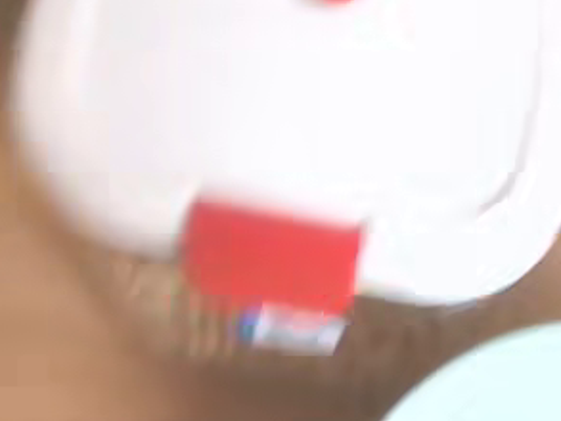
What is the distance between the camera and the spot at (150, 33)? Reply in plain English.
About 33.0 cm from the camera.
Report the point-to-point distance between the spot at (500, 180) and the spot at (89, 175). Reply in plain English.
About 11.1 cm apart.
Estimate how far from the lens the spot at (219, 330) is. Reply in plain English.
The spot at (219, 330) sits about 44.5 cm away.
